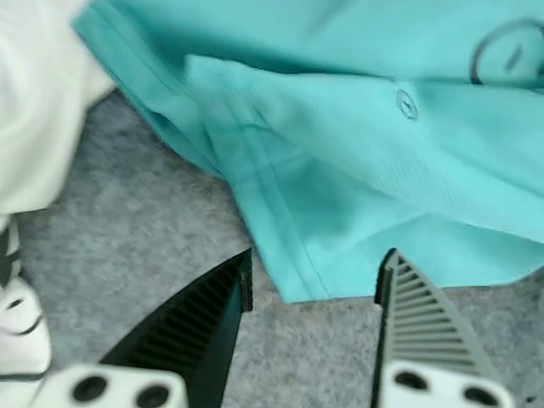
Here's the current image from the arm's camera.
**If I'm looking through this camera, how far away is point (287, 174) (inches)? Tell me briefly.**
About 5.7 inches.

**Could you estimate how far point (102, 196) is from the camera (inches)? Tell me briefly.**
6.0 inches.

**Estimate the distance from the camera to point (499, 120). Use inches. Tell me briefly.**
Estimated at 5.2 inches.

**depth of point (153, 108)
Use inches. Tell me briefly.**
The depth is 5.5 inches.

**Along the viewing direction, how far away is point (38, 119) (inches)? Tell me briefly.**
I'd estimate 5.4 inches.

**From the camera's point of view, is point (25, 292) more than 9.3 inches away? Write 1 for yes and 0 for no.**
0

**Are the camera and point (464, 86) more than 3 inches apart? Write 1 for yes and 0 for no.**
1

